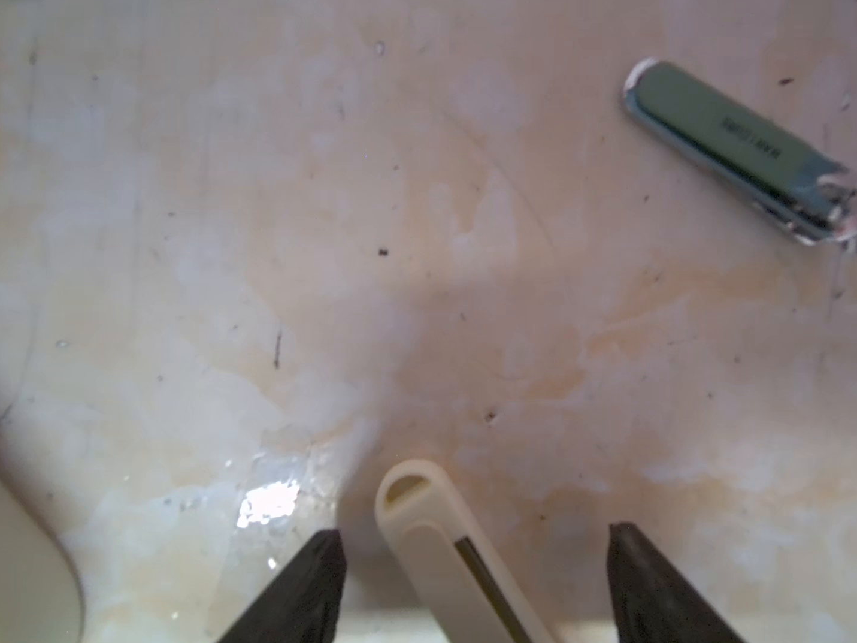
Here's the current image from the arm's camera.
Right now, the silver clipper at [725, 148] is 105 mm from the gripper tips.
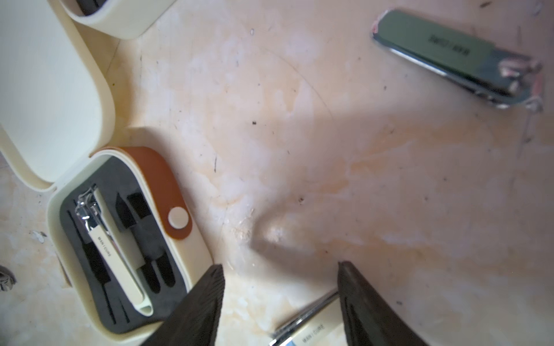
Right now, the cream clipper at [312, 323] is 37 mm from the gripper tips.
